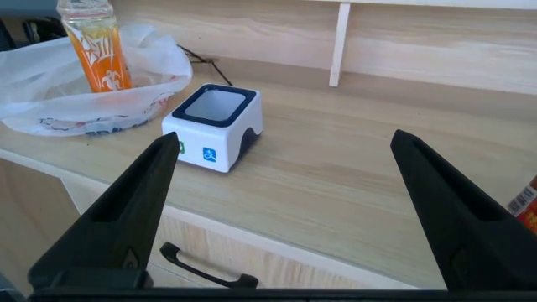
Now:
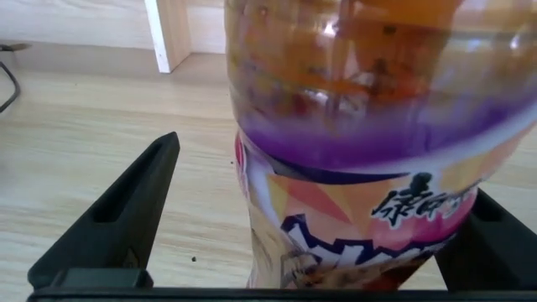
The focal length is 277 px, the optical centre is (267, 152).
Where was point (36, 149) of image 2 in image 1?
[280, 130]
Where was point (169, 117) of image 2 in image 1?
[357, 118]
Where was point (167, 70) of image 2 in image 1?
[336, 84]
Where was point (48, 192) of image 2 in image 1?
[308, 156]
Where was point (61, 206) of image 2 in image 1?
[322, 166]
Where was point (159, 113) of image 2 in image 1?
[348, 115]
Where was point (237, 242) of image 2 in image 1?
hidden
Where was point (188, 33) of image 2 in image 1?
[347, 57]
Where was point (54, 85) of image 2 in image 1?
[257, 89]
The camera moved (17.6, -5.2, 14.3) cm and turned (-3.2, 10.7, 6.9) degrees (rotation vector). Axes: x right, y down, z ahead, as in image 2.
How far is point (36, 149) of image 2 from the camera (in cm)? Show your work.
Same point in image 1: (280, 130)
Lens distortion: small
Corrected for the turn = (280, 130) rotated by (3.2, -10.7, -6.9) degrees = (224, 116)
Shift in x = 224 − 36 = 188 px
Pixels from centre = 224 − 267 = -43 px
Depth = (focal length × move right − pixels from centre × move ahead) ÷ shift = (277 × 17.6 − (-43) × 14.3) ÷ 188 = (4875.2 − (-614.9)) ÷ 188 = 5490.1 ÷ 188 = 29.2 cm
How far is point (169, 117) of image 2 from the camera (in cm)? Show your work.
Same point in image 1: (357, 118)
Lens distortion: small
Corrected for the turn = (357, 118) rotated by (3.2, -10.7, -6.9) degrees = (298, 97)
Shift in x = 298 − 169 = 129 px
Pixels from centre = 298 − 267 = 31 px
Depth = (focal length × move right − pixels from centre × move ahead) ÷ shift = (277 × 17.6 − 31 × 14.3) ÷ 129 = (4875.2 − 443.3) ÷ 129 = 4431.9 ÷ 129 = 34.4 cm
